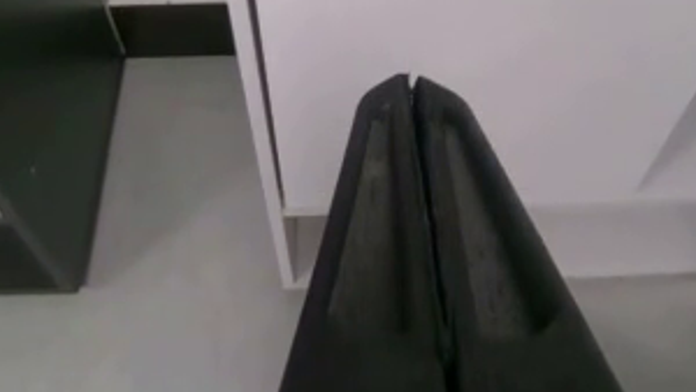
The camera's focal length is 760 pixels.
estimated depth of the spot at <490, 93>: 0.405 metres
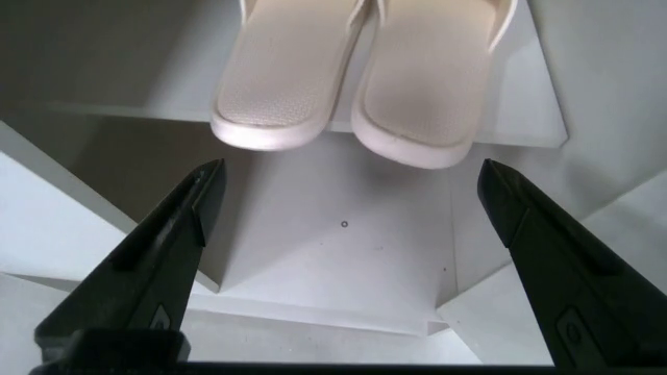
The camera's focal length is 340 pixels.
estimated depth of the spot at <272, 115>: 0.187 metres
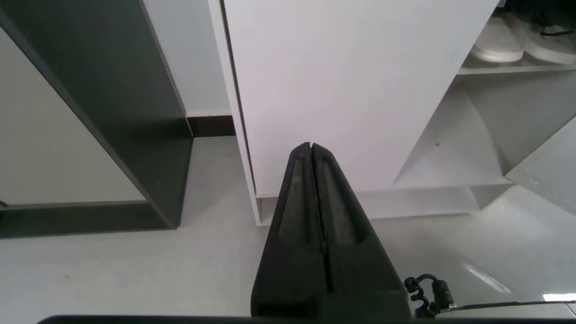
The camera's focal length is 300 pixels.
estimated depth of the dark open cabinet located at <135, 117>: 0.445 metres
